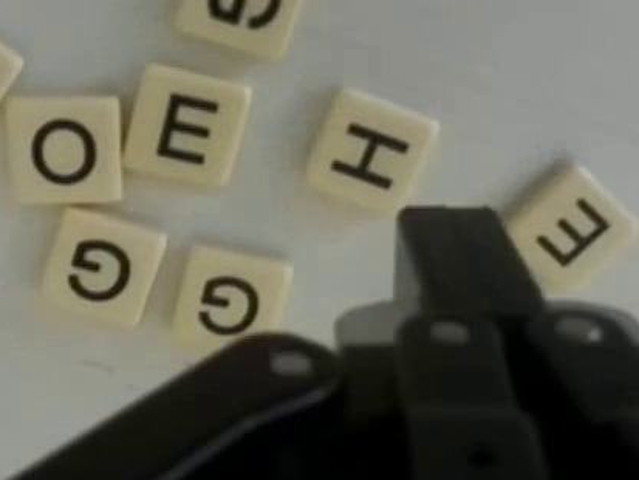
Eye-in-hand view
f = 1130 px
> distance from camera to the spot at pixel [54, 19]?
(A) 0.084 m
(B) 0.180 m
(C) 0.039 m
B
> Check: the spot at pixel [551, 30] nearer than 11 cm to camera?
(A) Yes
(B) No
B
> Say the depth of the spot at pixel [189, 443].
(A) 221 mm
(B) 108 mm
B
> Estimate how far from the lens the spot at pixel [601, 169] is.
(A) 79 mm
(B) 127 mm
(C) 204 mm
C
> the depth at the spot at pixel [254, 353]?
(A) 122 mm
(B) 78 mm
A
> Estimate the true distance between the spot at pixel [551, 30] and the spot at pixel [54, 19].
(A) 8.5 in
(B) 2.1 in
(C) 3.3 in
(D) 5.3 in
C
